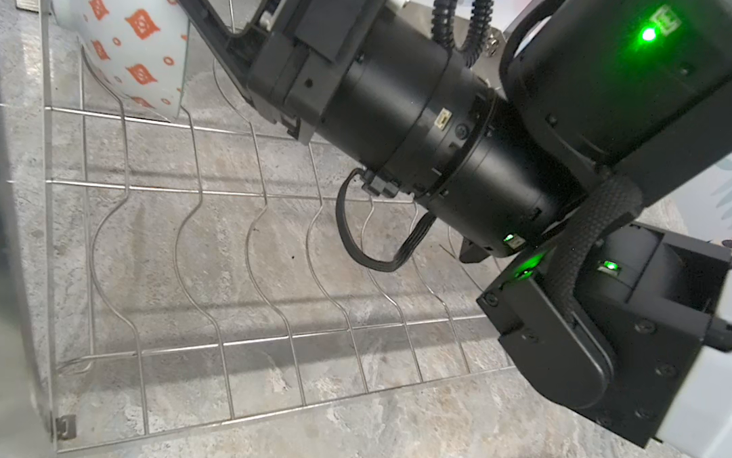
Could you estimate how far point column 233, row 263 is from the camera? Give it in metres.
Around 0.284m.

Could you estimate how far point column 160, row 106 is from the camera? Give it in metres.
Around 0.227m.

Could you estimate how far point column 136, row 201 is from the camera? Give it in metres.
Around 0.270m.

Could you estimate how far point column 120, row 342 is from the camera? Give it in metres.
Around 0.231m.

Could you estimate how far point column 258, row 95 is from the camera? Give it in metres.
Around 0.164m.

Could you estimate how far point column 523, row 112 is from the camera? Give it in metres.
Around 0.175m.

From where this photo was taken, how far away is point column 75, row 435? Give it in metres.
Around 0.203m.

